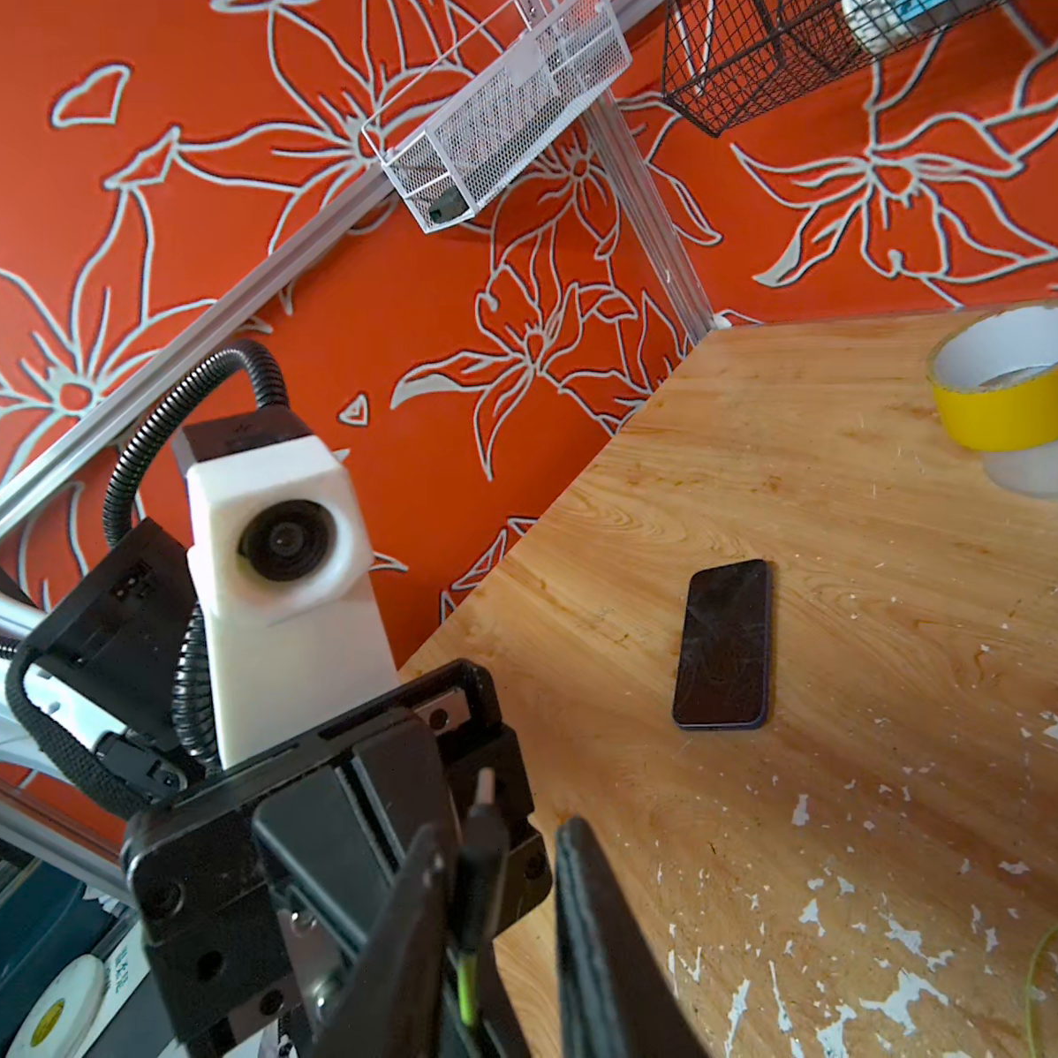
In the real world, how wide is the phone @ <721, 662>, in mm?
72 millimetres

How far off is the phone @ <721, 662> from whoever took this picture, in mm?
476 millimetres

